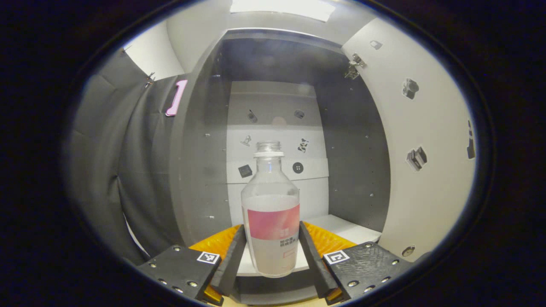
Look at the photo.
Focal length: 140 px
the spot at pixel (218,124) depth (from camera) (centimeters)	36
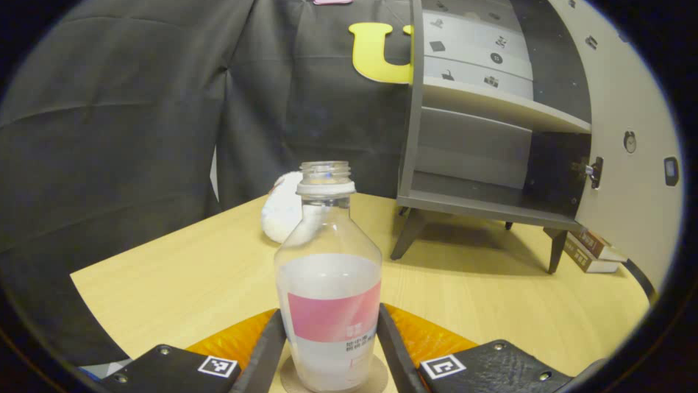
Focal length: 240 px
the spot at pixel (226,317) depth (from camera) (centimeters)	26
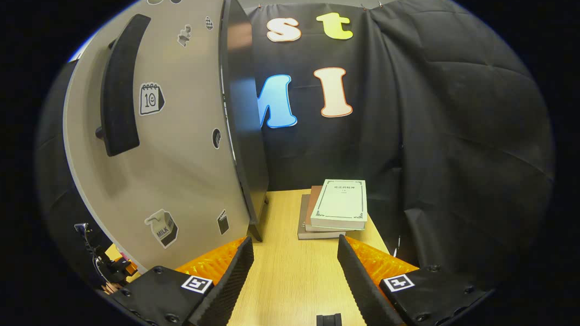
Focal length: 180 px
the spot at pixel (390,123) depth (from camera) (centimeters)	69
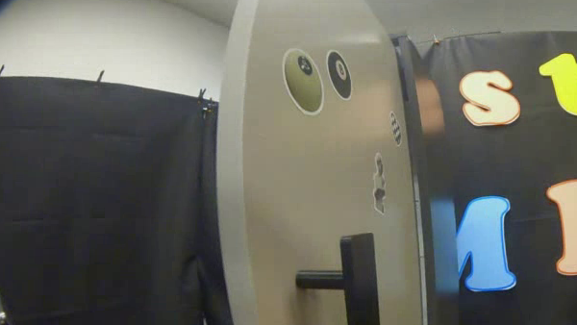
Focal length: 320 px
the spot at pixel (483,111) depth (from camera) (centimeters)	81
